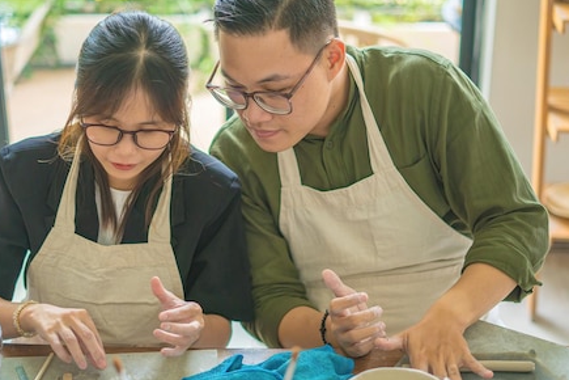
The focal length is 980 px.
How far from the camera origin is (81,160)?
2.04 meters

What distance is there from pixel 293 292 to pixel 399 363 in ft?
1.26

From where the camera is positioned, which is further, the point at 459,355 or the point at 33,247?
the point at 33,247

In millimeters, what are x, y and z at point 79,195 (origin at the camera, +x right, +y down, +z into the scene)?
(-431, 12, 2047)

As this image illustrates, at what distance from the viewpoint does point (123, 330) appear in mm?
2078

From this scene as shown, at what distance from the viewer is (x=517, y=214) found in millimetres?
2049

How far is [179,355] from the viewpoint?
5.91 ft

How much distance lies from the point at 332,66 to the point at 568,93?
185 centimetres

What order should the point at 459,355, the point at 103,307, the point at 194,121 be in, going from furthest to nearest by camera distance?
1. the point at 194,121
2. the point at 103,307
3. the point at 459,355

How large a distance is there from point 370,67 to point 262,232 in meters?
0.45

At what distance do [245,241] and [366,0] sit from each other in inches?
96.0

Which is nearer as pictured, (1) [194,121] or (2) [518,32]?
(2) [518,32]

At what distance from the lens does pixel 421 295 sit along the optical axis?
223cm

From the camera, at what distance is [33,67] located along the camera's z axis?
4221mm

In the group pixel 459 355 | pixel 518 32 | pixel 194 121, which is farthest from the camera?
pixel 194 121

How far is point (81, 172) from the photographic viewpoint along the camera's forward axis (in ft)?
6.70

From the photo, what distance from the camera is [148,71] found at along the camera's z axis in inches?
74.3

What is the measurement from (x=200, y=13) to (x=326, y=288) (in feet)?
7.57

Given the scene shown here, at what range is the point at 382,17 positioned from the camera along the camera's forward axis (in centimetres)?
436

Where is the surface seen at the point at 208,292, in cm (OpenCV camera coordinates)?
(-16, 21, 204)

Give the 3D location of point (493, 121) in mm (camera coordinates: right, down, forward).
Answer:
(457, -150, 2140)

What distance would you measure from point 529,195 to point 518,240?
0.45 ft

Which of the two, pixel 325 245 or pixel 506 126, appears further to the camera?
pixel 506 126
